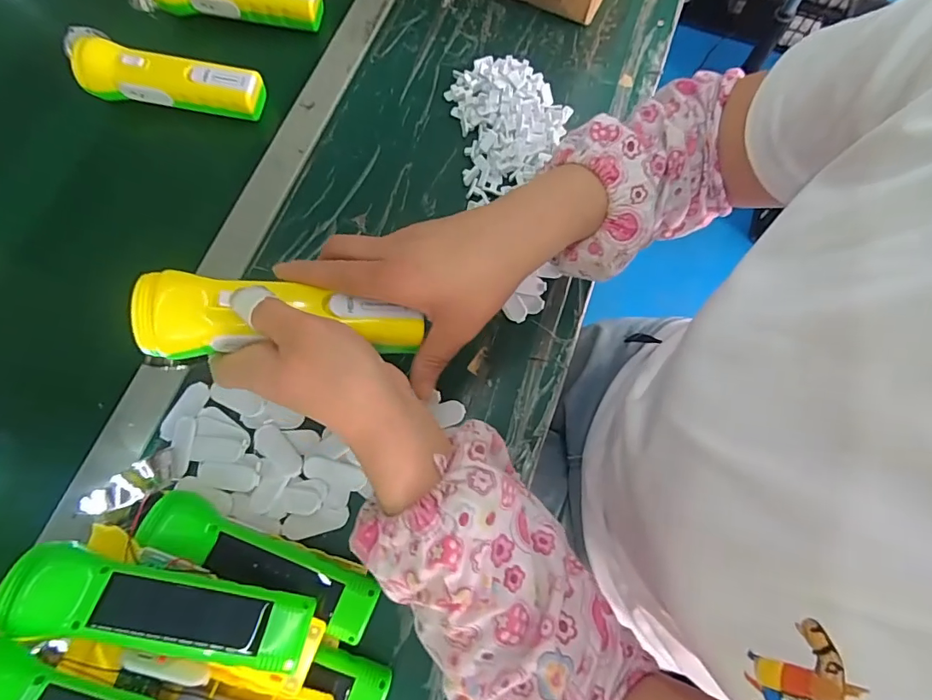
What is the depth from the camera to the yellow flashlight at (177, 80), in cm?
46.1
